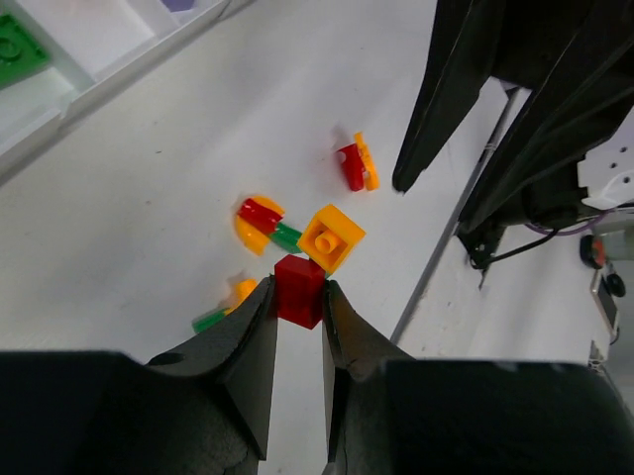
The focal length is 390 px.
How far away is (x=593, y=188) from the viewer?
1.464 ft

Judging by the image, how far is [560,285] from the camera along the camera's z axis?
0.755 meters

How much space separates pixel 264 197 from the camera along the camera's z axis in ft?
1.141

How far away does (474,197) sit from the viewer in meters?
0.138

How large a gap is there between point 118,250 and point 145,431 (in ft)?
0.910

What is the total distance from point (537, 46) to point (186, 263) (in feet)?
0.860

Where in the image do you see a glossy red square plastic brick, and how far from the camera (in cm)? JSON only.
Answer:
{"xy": [299, 287], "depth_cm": 13.5}

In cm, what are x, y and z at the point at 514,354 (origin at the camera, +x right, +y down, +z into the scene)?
(32.3, 18.7, 62.4)

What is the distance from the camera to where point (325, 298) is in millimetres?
128

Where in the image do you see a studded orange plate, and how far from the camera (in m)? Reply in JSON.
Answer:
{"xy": [332, 238], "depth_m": 0.124}

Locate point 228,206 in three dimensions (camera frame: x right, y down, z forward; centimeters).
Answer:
(-7.5, -2.9, 33.3)

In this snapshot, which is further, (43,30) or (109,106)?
(109,106)

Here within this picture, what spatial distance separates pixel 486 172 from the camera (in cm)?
13.5

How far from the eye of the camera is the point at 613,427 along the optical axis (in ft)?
0.105

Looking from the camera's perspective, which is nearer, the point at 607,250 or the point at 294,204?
the point at 294,204

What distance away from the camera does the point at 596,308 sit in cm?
86.6

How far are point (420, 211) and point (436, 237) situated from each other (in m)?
0.045

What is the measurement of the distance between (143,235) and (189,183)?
5.6 centimetres

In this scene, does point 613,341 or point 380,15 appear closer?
point 380,15
